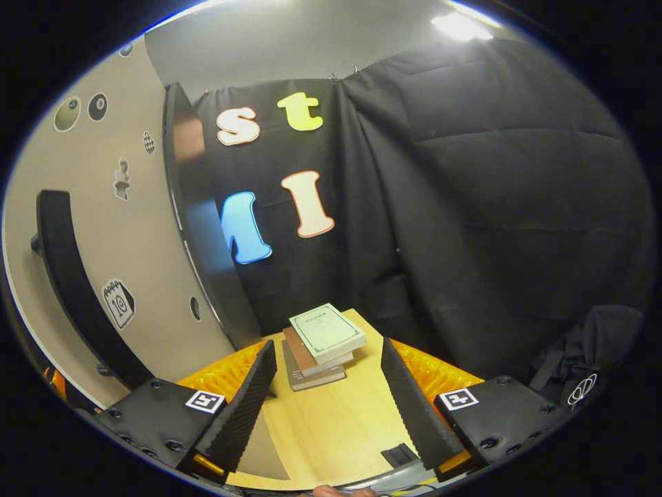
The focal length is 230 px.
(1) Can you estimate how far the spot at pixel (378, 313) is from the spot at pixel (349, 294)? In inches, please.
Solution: About 7.3 in.
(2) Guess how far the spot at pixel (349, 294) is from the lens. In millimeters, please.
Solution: Its depth is about 1027 mm.
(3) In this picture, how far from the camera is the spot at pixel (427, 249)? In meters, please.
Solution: It's roughly 0.764 m from the lens.
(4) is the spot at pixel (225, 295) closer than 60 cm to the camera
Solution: yes
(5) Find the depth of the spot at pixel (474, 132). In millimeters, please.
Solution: It's about 491 mm away.
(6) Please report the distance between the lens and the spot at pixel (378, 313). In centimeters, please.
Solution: 102.0 cm.
